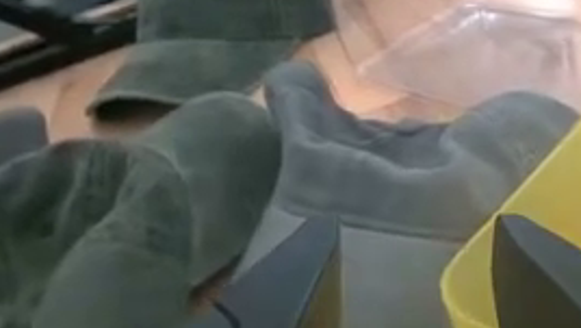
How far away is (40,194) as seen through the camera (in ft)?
1.282

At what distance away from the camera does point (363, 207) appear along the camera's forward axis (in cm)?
28.6

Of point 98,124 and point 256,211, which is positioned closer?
point 256,211

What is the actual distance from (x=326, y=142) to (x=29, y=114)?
0.889 feet

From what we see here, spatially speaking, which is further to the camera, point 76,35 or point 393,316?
point 76,35

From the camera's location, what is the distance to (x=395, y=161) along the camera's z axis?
0.298m

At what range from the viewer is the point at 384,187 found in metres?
0.283

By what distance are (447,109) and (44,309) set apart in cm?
24.7

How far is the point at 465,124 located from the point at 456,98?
128mm

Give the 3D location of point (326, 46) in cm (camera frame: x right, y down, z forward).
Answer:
(3.0, -9.4, 55.8)

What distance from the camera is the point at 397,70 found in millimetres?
490

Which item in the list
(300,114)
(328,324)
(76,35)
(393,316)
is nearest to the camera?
(328,324)

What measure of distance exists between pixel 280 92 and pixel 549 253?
26.8cm

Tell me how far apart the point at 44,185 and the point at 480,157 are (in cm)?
23.4

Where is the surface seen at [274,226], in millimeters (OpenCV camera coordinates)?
(-6, 27, 311)

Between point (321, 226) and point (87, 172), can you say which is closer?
point (321, 226)

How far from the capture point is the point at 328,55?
545 mm

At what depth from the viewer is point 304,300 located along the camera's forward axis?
75 mm

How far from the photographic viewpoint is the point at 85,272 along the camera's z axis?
323mm

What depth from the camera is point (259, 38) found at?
557 mm

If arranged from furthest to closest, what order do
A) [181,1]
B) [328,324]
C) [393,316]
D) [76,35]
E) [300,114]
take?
[76,35], [181,1], [300,114], [393,316], [328,324]

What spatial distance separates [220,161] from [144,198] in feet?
0.147

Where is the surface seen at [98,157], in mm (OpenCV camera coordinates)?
(-101, -4, 387)
